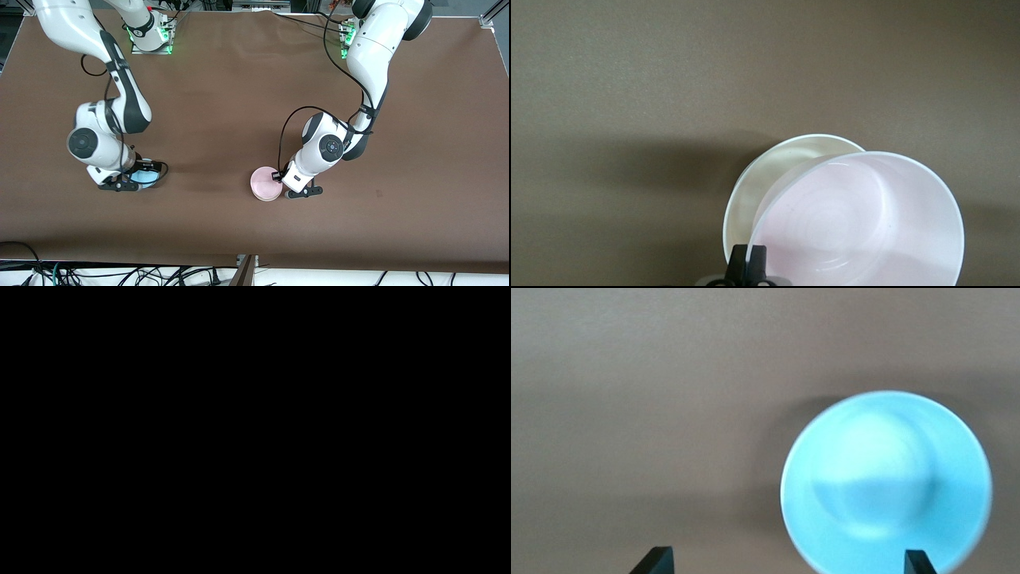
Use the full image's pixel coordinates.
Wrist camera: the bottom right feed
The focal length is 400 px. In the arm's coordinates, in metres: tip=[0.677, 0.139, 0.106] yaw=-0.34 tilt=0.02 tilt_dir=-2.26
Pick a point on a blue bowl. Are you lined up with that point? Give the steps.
Blue bowl: pixel (886, 490)
Going straight down, the gripper lands at: (801, 492)
Offset right in the image ≈ 0.056 m
Offset up in the image ≈ -0.007 m
Image right, in the arm's axes = (cos(yaw), sin(yaw)) = (cos(-0.34), sin(-0.34)) = (0.943, -0.333)
Image up, in the arm's axes = (-sin(yaw), cos(yaw)) = (0.333, 0.943)
Move = offset right · image right + offset up · image up = 0.056 · (0.943, -0.333) + (-0.007) · (0.333, 0.943) = (0.050, -0.025) m
New position = tip + move = (0.677, 0.139) + (0.050, -0.025) = (0.727, 0.114) m
Length of the move = √(0.050² + (-0.025)²) = 0.056 m
Lined up (within 0.02 m)? 0.056 ≥ 0.02, so no
